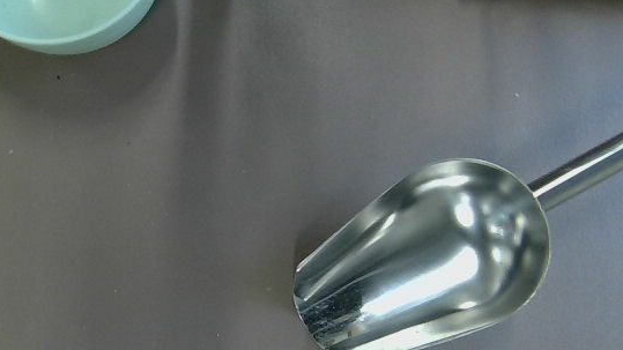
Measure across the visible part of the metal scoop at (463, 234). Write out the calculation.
Real size ≈ 9.8 cm
Edge pixels: (439, 162), (493, 323)
Size in pixels = √((493 − 439)² + (323 − 162)²) = 170 px
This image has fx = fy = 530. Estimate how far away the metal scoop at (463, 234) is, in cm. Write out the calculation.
Depth = focal length × real size / size in pixels = 530 × 9.8 / 170 = 30.6 cm
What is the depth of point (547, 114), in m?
0.344
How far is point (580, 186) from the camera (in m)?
0.304
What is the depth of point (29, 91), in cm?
35.5
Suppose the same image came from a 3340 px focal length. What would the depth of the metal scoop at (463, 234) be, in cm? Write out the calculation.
Depth = focal length × real size / size in pixels = 3340 × 9.8 / 170 = 192.5 cm
